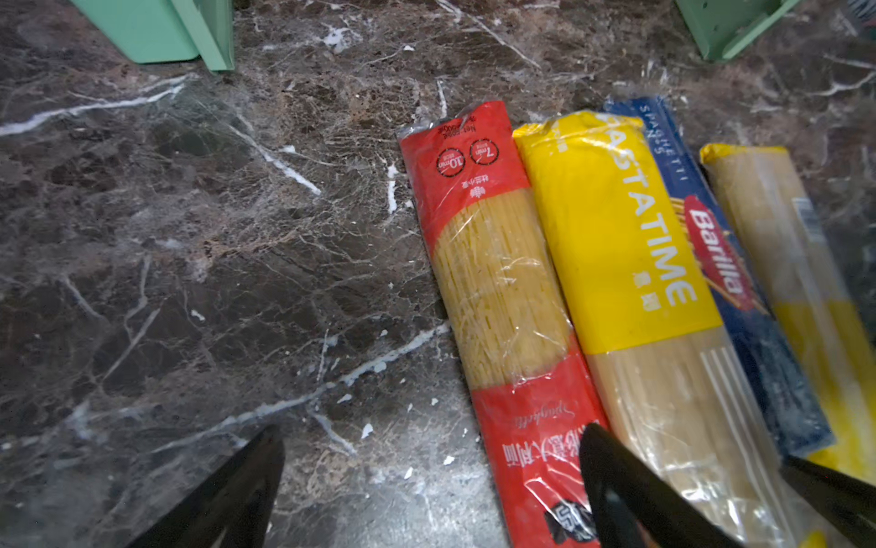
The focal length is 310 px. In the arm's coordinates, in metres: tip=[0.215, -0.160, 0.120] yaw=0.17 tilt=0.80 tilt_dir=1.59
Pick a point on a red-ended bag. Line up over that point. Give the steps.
Red-ended bag: pixel (497, 293)
Where the gripper would land: (398, 406)
Error right in the image ≈ 0.059 m
Error up in the image ≈ 0.064 m
Image right, in the arm's axes = (cos(yaw), sin(yaw)) = (cos(0.17), sin(0.17)) = (0.986, 0.169)
Image up, in the arm's axes = (-sin(yaw), cos(yaw)) = (-0.169, 0.986)
Move = error right * image right + error up * image up = 0.059 * (0.986, 0.169) + 0.064 * (-0.169, 0.986) = (0.047, 0.073) m
New position = tip + move = (0.215, -0.160) + (0.047, 0.073) = (0.262, -0.087) m
Distance to move = sqrt(0.047^2 + 0.073^2) = 0.087 m
Lined up before the move (within 0.02 m)? 0.087 >= 0.02, so no
